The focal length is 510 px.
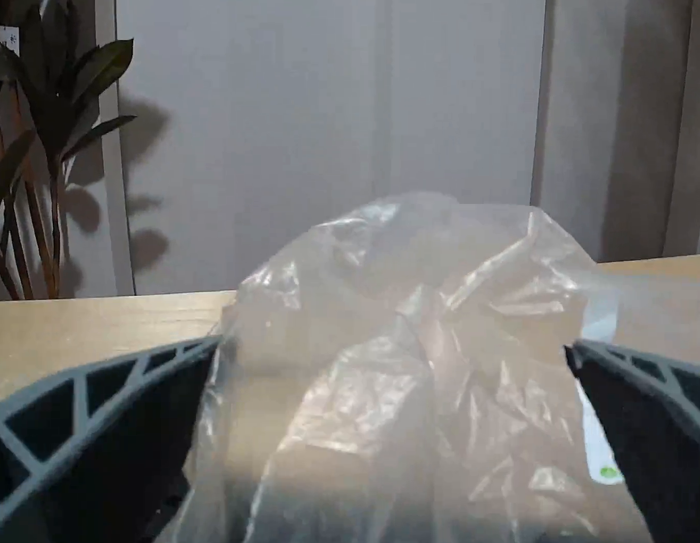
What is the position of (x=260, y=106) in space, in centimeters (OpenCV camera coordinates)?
(-29.0, -50.7, 154.2)

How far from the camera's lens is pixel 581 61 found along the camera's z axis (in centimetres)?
165.3

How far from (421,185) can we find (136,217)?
903mm

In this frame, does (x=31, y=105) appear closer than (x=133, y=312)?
No

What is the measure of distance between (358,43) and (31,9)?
0.905 m

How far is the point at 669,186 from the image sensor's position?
1.897 m

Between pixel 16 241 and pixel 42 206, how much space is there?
0.388 ft

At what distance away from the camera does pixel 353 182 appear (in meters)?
1.664

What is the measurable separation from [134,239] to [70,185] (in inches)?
12.08

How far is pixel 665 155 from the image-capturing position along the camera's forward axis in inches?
72.63

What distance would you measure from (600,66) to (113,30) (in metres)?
1.647

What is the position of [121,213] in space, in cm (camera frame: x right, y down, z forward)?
(-69.5, -16.4, 152.6)

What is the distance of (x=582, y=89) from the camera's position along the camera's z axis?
169.0cm

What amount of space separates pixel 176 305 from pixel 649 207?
6.794ft

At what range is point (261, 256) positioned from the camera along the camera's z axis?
67.33 inches

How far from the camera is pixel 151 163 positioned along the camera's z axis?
155.6 centimetres

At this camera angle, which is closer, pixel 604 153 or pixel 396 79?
pixel 396 79

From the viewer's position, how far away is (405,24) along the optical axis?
4.416ft

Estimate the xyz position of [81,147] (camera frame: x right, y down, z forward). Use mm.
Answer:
(-711, -313, 1291)

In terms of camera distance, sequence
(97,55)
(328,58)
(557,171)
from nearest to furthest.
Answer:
(97,55) → (328,58) → (557,171)

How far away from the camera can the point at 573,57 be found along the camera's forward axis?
5.393 ft

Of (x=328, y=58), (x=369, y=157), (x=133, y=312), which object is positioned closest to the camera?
(x=133, y=312)
